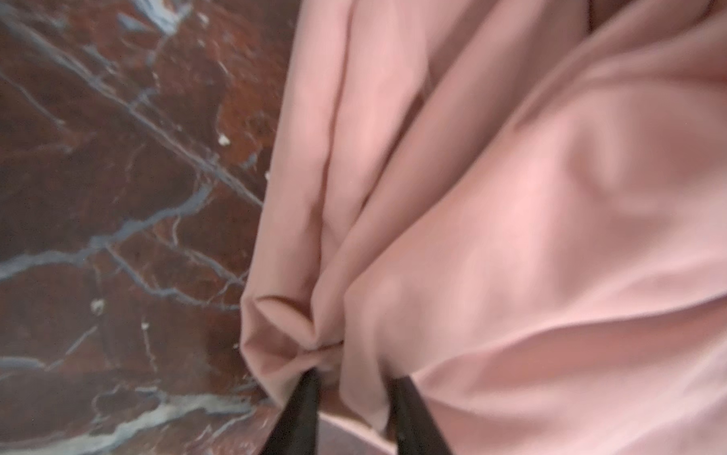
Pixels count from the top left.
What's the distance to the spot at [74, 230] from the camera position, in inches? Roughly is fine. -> About 3 inches.
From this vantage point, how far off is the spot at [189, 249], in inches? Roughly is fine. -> The camera is 3 inches from the spot at [189, 249].
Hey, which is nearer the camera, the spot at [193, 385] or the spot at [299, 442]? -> The closer one is the spot at [299, 442].
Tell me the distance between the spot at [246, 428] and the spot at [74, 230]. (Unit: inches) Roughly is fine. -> The distance is about 3 inches.
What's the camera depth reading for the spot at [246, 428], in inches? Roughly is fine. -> Approximately 4 inches.
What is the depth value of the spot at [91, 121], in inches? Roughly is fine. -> Looks like 3 inches.
